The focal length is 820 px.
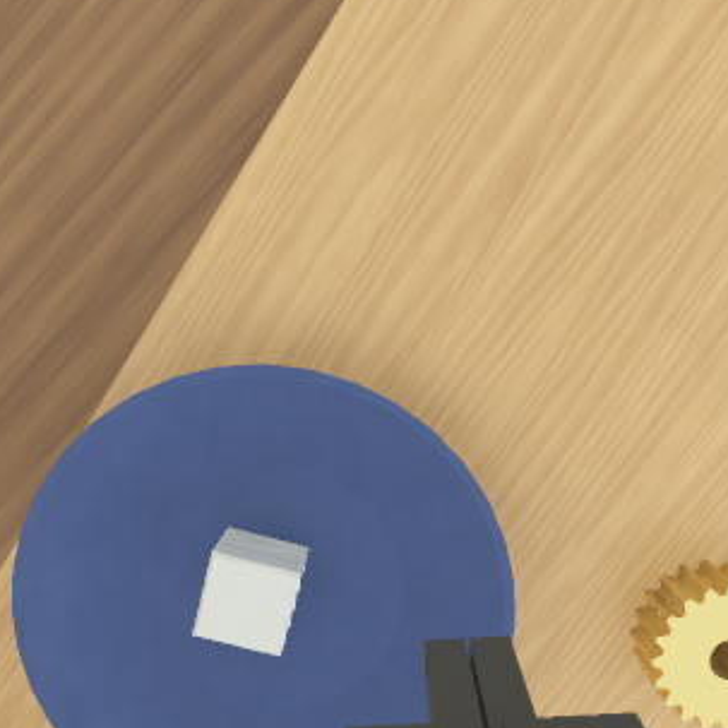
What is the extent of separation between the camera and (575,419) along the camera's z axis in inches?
9.92

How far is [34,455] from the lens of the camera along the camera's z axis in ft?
0.854

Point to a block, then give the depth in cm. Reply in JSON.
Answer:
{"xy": [251, 592], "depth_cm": 22.9}

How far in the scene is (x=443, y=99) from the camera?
0.245 m

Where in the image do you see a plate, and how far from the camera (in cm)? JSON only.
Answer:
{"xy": [157, 536], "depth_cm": 25.5}

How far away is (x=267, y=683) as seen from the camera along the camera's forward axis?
0.848ft

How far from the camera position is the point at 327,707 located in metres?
0.257

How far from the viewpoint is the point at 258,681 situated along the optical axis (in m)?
0.258
